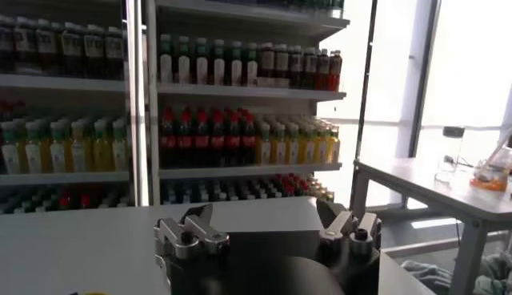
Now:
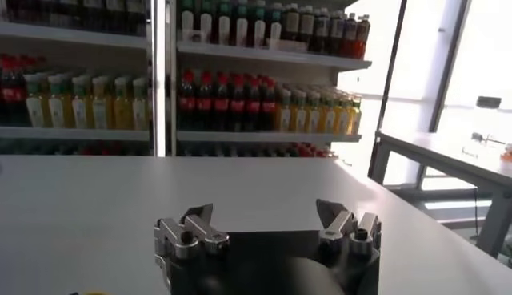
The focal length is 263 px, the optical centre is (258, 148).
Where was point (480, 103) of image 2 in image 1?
[446, 133]
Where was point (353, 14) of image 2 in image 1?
[325, 50]
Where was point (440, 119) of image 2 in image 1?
[418, 140]
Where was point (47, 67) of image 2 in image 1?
[25, 113]
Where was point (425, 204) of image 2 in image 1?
[411, 224]
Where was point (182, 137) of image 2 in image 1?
[164, 175]
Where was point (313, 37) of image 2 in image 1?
[288, 73]
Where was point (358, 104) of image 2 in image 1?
[336, 133]
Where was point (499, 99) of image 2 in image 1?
[463, 130]
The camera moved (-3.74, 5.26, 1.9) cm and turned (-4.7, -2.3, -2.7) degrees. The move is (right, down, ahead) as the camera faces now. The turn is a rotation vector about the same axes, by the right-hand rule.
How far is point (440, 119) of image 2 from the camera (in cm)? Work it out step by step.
In image 1: (418, 140)
Lens distortion: small
With the camera's turn undone = (418, 140) rotated by (4.7, 2.3, 2.7) degrees = (434, 126)
Shift in y = 126 - 119 = 7 px, too small to triangulate
Depth by eye: about 215.1 cm
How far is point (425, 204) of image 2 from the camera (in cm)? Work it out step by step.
In image 1: (411, 224)
Lens distortion: small
With the camera's turn undone = (411, 224) rotated by (4.7, 2.3, 2.7) degrees = (419, 210)
Shift in x = 419 - 425 = -6 px, too small to triangulate
Depth by eye: about 226.3 cm
